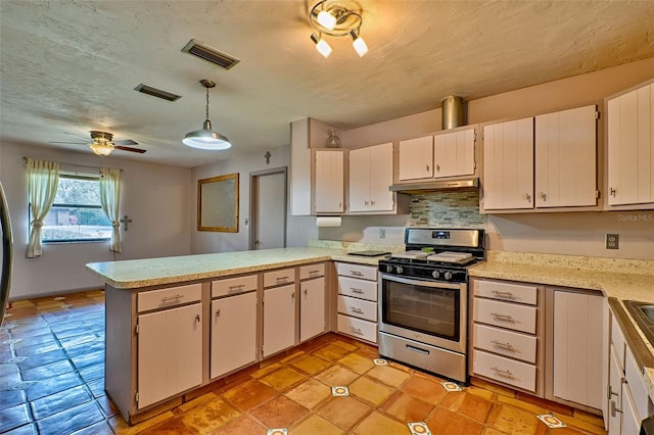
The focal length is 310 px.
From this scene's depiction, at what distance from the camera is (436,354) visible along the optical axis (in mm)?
2514

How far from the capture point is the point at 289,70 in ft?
7.95

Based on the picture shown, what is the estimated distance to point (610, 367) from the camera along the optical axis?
5.58ft

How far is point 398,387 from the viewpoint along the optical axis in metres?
2.37

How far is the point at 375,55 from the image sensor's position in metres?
2.21

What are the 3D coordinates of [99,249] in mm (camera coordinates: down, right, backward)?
(572, -4040, -5484)

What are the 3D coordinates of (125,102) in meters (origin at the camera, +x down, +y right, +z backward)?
(-1.14, -2.00, -3.05)

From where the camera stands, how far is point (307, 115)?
11.4 ft

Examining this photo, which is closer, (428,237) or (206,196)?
(428,237)

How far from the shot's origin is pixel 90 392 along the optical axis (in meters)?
2.28

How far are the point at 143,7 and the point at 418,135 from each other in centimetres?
255

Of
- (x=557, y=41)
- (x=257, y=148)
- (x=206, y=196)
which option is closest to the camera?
(x=557, y=41)

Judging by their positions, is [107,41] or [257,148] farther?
[257,148]

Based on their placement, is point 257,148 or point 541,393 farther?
point 257,148

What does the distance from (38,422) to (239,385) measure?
1.24 metres

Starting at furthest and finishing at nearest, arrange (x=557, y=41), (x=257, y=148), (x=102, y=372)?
(x=257, y=148) > (x=102, y=372) > (x=557, y=41)

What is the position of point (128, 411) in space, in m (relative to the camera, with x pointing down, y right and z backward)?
(1.21, -1.24, -1.92)

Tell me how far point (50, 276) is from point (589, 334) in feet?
22.5

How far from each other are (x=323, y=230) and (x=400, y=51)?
245 cm

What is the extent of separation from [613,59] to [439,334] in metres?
2.40

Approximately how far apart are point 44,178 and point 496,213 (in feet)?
20.8

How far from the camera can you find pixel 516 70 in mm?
2404

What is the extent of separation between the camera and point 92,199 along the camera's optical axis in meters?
5.47
